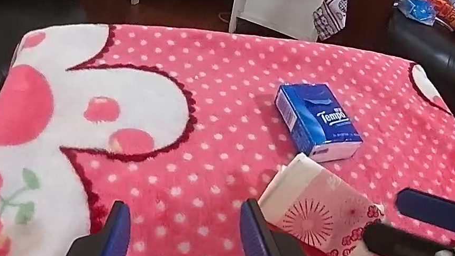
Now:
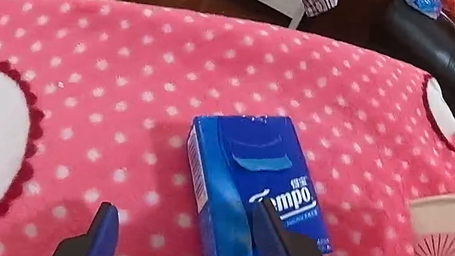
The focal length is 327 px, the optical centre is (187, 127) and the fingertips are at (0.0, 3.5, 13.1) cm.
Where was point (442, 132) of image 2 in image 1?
[425, 96]
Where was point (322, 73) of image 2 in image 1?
[340, 66]
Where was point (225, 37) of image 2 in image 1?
[280, 49]
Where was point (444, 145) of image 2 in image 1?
[427, 103]
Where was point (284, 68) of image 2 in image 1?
[317, 64]
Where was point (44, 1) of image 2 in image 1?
[167, 31]
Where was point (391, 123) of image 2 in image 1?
[387, 91]
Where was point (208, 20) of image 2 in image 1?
[269, 40]
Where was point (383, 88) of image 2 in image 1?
[379, 71]
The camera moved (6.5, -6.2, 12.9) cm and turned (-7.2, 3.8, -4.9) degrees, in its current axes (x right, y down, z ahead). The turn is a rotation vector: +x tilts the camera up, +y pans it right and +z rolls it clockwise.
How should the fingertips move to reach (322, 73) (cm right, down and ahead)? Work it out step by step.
In image 1: (340, 66)
Lens distortion: too large to triangulate
Estimated depth ≈ 22.2 cm
Right of the camera ≈ 9.9 cm
Down from the camera ≈ -3.9 cm
From the fingertips = (right, down, depth) − fingertips = (9.9, -3.9, 22.2) − (0.0, 3.5, 13.1) = (9.9, -7.4, 9.1) cm
Would closing now pinch that exact spot? no
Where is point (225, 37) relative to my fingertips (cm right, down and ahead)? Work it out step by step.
In image 1: (280, 49)
Lens distortion: too large to triangulate
Estimated depth ≈ 21.4 cm
Right of the camera ≈ 2.5 cm
Down from the camera ≈ -6.1 cm
From the fingertips = (right, down, depth) − fingertips = (2.5, -6.1, 21.4) − (0.0, 3.5, 13.1) = (2.5, -9.6, 8.3) cm
Would closing now pinch that exact spot? no
